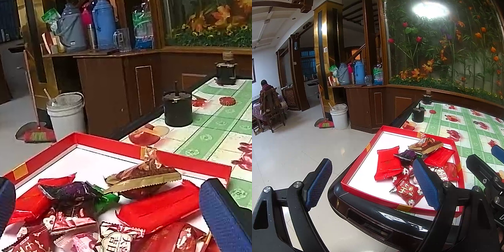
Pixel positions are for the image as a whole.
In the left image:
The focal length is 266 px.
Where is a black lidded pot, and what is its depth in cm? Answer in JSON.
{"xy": [177, 109], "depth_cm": 49.9}
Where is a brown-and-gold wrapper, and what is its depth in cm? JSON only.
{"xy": [144, 178], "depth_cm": 27.7}
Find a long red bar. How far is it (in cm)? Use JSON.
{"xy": [159, 206], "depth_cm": 26.4}
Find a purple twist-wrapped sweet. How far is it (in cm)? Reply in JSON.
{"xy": [71, 193], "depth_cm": 26.4}
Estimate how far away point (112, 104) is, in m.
1.810
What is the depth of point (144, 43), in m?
1.683
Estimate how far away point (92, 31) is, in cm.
187.4
